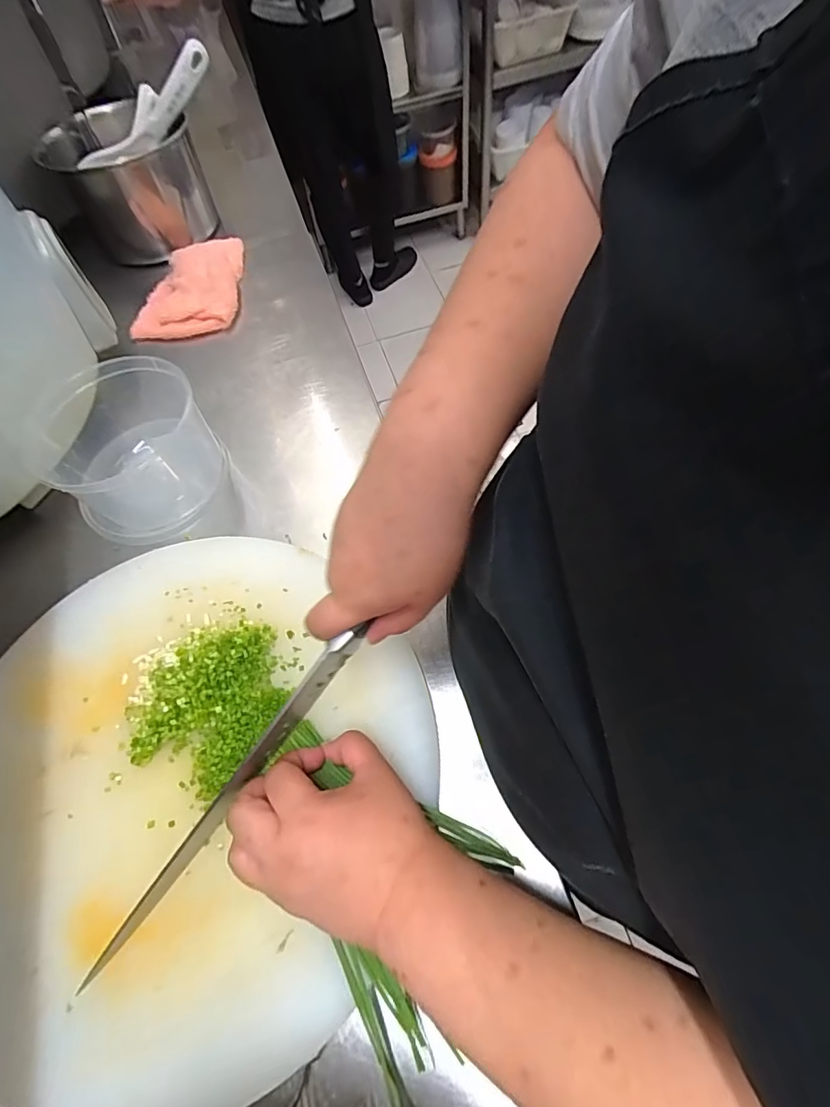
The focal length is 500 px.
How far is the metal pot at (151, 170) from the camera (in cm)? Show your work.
Edge pixels: (86, 109), (167, 261)
True size ≈ 23.4 cm
Size in pixels = √((167 − 86)² + (261 − 109)²) = 172 px
Depth = focal length × true size / size in pixels = 500 × 23.4 / 172 = 68.0 cm
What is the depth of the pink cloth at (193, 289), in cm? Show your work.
Edge pixels: (139, 311), (239, 310)
True size ≈ 12.6 cm
Size in pixels = √((239 − 139)² + (311 − 310)²) = 100 px
Depth = focal length × true size / size in pixels = 500 × 12.6 / 100 = 63.0 cm
